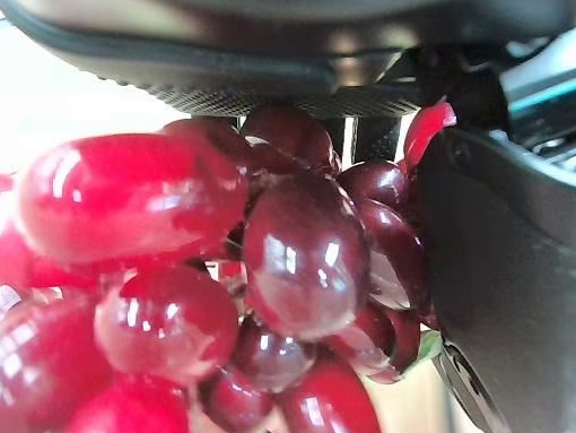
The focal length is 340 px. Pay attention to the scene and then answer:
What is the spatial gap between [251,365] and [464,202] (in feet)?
0.163

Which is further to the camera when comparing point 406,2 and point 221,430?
point 221,430

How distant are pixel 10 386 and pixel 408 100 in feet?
0.285

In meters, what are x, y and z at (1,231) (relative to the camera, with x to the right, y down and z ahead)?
(-0.050, 0.003, 0.060)

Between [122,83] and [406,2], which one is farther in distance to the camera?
[122,83]

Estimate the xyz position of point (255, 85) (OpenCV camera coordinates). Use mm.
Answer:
(-6, -23, 61)

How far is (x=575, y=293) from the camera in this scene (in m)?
0.048

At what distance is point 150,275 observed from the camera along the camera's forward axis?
61 mm

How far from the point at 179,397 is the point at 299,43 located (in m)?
0.064

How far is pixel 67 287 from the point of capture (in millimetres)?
62

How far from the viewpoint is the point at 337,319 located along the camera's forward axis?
2.53 inches

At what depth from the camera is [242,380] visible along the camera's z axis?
69mm

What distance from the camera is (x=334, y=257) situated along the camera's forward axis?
0.206 feet

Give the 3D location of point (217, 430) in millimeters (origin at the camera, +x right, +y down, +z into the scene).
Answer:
(-14, 43, 68)

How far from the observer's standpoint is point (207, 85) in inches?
2.47

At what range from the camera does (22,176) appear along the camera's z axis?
0.184ft

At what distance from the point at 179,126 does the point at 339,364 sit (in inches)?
2.45

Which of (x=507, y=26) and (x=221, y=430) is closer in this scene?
(x=507, y=26)

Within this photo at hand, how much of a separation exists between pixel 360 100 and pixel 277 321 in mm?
49

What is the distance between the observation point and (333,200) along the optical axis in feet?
0.227

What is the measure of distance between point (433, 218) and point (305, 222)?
2.5cm
